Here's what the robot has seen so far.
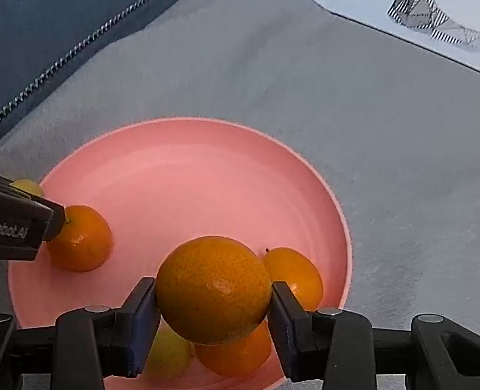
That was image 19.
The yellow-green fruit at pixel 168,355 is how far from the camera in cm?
21.7cm
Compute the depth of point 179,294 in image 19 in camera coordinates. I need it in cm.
12.6cm
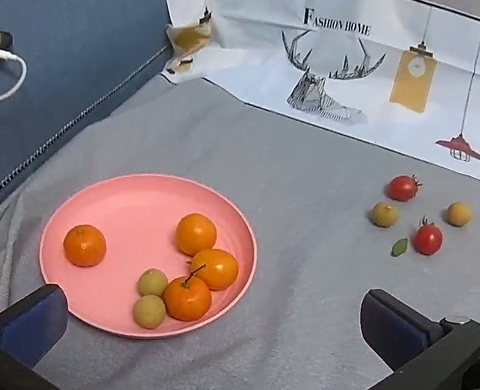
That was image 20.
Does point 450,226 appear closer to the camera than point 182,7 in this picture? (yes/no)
yes
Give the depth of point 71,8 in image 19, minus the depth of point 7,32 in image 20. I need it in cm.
-7.7cm
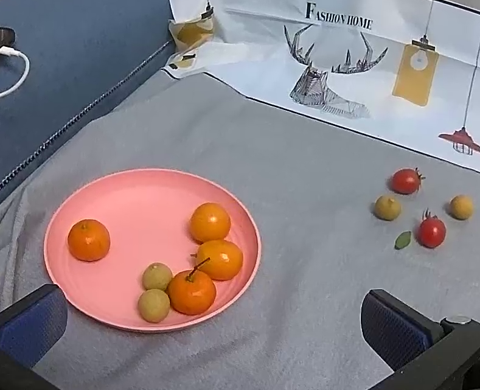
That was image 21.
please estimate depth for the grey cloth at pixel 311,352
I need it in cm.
36.1cm
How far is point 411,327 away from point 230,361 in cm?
26.8cm
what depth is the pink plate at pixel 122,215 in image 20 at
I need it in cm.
45.2cm
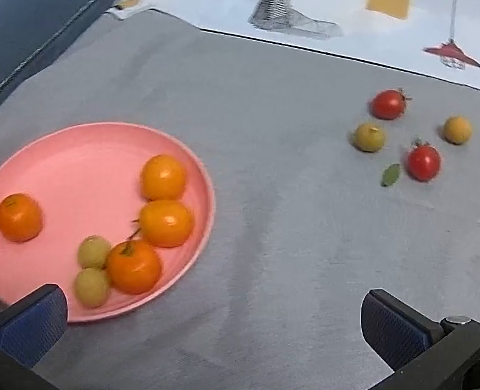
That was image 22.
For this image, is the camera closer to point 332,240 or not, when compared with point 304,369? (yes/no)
no
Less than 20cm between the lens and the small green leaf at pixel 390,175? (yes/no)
no
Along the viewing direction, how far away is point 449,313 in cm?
30.5cm
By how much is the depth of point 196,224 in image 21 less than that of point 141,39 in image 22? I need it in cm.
10.7cm
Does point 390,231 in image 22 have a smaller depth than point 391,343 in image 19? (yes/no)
no
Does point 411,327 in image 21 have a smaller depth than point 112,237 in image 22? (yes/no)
yes
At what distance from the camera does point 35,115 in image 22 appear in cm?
42.5cm
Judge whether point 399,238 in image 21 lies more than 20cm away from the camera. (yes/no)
yes
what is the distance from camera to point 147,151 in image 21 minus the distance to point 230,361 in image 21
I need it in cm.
18.8cm
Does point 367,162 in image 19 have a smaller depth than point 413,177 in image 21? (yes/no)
yes
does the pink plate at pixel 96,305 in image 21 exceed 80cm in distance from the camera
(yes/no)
no
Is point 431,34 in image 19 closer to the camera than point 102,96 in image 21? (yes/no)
yes
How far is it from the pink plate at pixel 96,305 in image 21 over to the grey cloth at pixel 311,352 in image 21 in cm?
18.5cm
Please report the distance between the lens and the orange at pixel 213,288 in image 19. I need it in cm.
12.5cm
